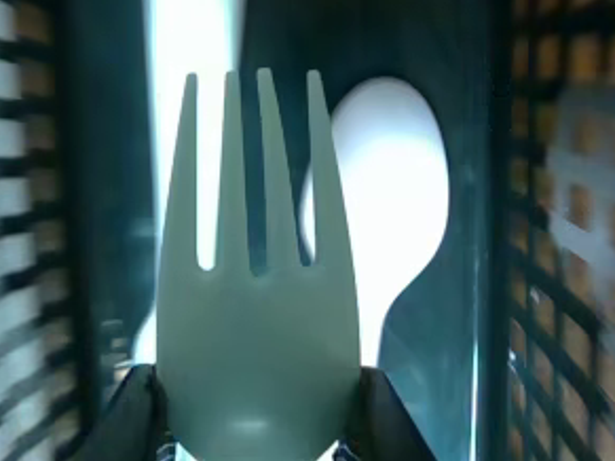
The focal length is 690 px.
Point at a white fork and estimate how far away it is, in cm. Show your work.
Pixel: (261, 349)
Edge pixels: (159, 311), (356, 311)
Span in the image = 356 − 159 = 197 px
Actual span ≈ 2.5 cm
Distance = focal length × actual span / span in the image = 690 × 2.5 / 197 = 8.8 cm
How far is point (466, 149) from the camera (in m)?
0.16
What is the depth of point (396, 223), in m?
0.16
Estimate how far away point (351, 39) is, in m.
0.16
